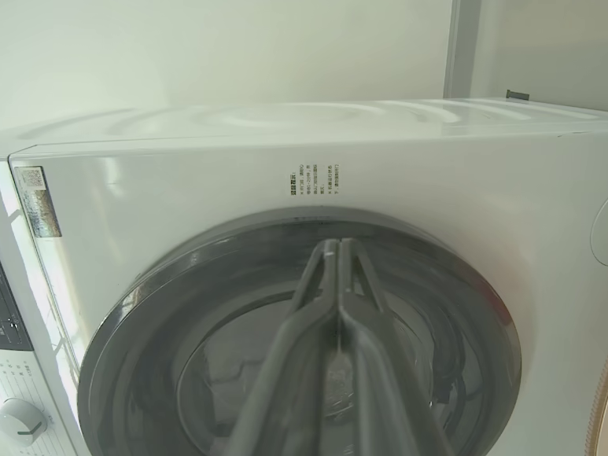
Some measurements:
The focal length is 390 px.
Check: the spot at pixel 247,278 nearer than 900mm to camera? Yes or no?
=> Yes
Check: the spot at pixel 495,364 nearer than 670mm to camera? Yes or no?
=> Yes
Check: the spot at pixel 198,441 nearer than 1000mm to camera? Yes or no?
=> Yes
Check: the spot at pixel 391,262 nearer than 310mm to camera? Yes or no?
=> No
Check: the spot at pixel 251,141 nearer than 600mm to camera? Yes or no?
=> Yes
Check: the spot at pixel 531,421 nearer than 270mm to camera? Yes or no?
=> No
